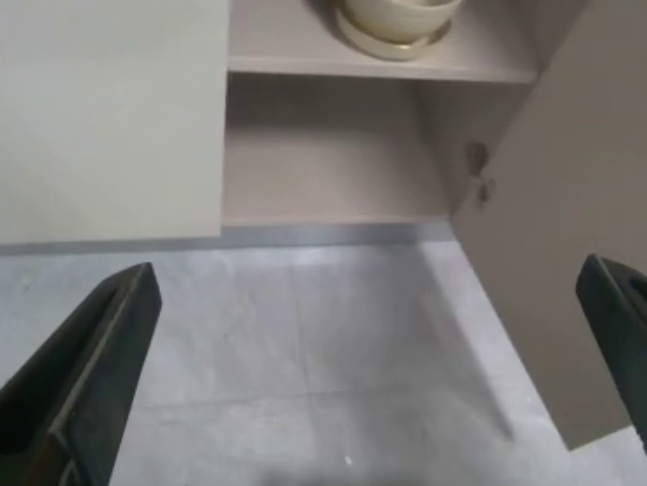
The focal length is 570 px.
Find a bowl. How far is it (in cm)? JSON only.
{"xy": [394, 18], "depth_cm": 59.2}
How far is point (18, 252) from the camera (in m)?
0.865
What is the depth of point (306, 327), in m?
0.910
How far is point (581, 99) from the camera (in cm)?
63.2
